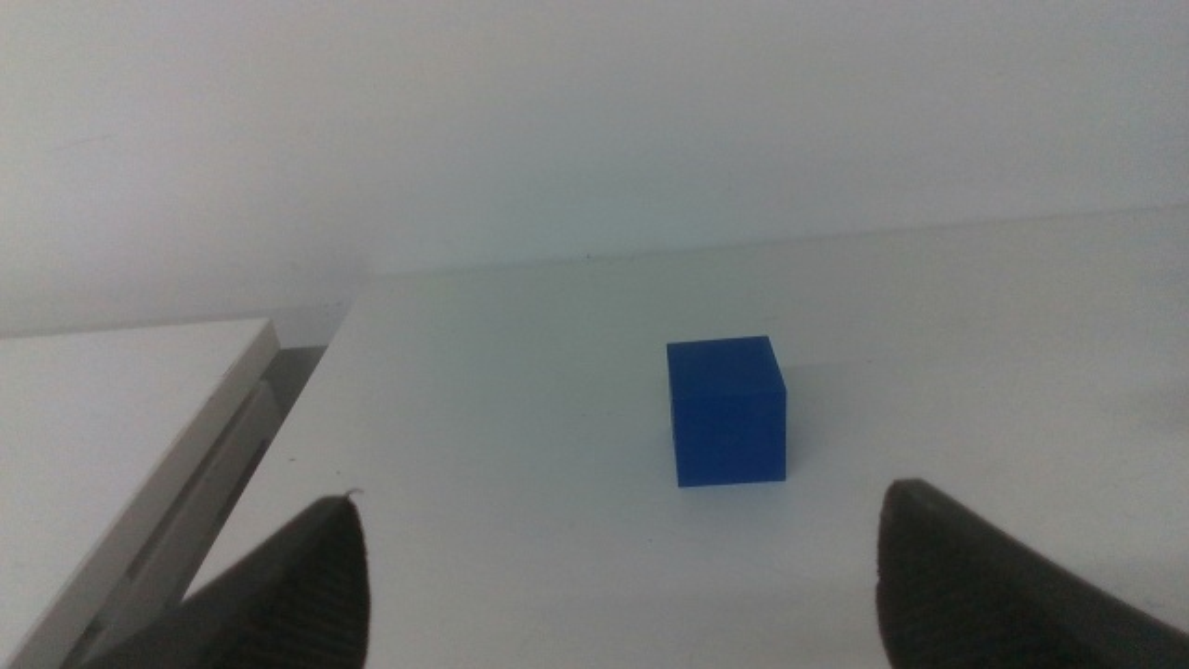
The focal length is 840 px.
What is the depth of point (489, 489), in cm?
41.7
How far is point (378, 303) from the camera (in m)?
0.615
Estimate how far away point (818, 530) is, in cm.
36.7
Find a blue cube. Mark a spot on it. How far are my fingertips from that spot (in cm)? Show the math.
Where the fingertips would meet: pixel (630, 540), depth ≈ 11.9 cm
Blue cube: pixel (729, 393), depth ≈ 36.9 cm
Ahead = object depth - fingertip depth = 36.9 - 11.9 = 25.0 cm
Right of the fingertips ≈ 5.1 cm
Down from the fingertips ≈ -0.5 cm
Straight-line distance = √(ahead² + right² + down²) = √(25.0² + 5.1² + (-0.5)²) = 25.5 cm
